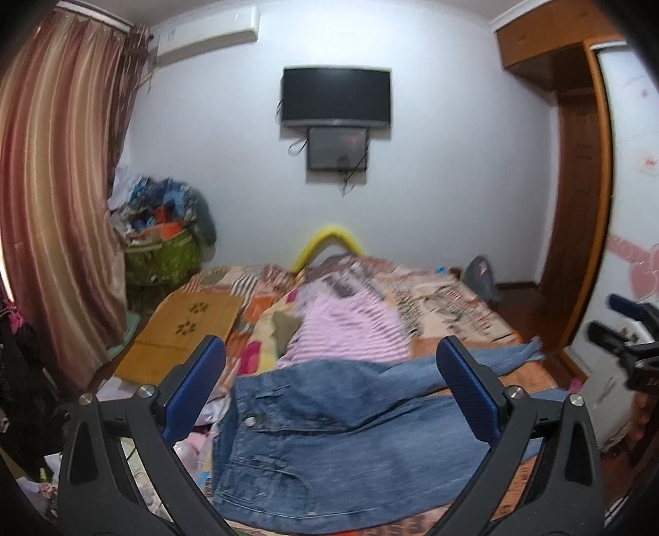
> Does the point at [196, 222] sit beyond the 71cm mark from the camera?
Yes.
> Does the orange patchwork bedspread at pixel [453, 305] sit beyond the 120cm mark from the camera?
No.
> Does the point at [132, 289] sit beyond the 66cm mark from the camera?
Yes.
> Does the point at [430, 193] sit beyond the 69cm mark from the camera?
Yes.
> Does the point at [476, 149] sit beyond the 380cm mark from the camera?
No.
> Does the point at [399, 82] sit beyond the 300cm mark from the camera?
No.
